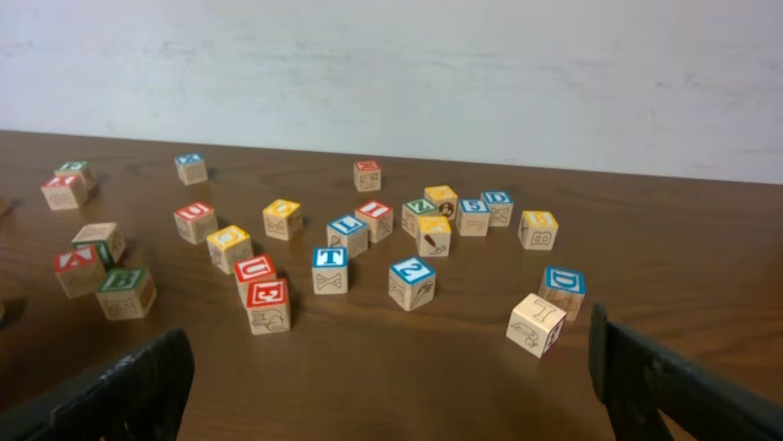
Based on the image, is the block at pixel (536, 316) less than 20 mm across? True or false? False
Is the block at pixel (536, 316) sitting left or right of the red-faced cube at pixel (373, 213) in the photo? right
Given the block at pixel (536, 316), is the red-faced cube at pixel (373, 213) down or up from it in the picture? up
